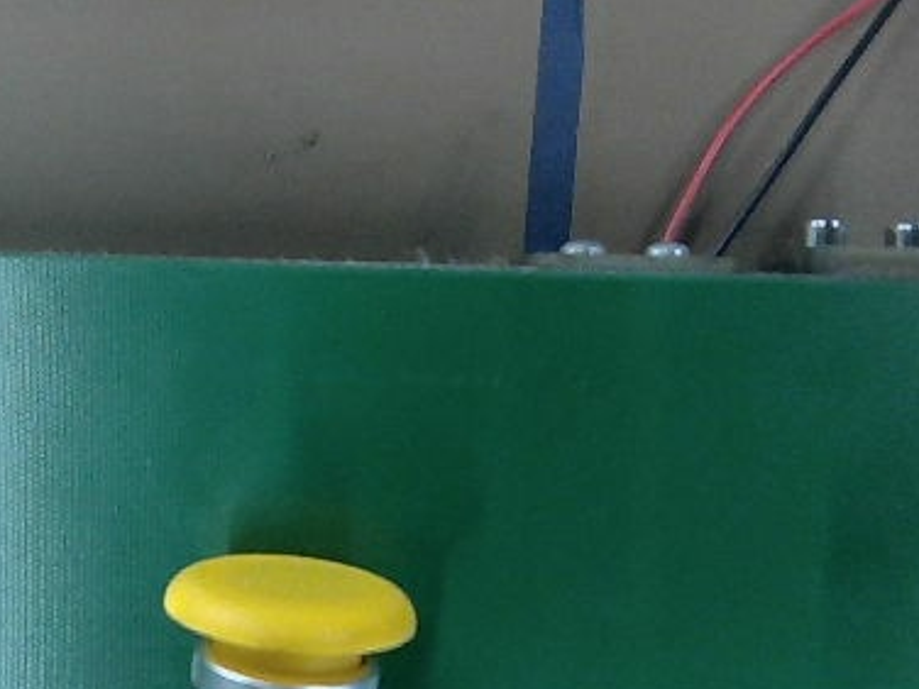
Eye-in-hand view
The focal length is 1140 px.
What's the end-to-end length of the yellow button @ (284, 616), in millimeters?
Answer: 39 millimeters.
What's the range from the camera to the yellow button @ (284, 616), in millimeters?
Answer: 175 millimeters.
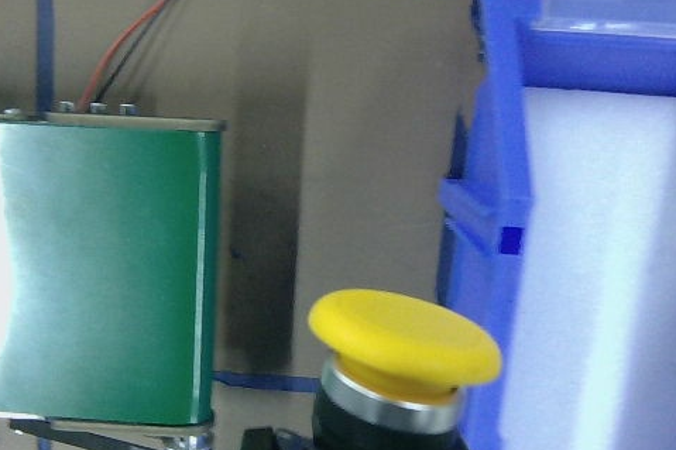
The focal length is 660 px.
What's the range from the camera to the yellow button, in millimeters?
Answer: 137 millimeters.
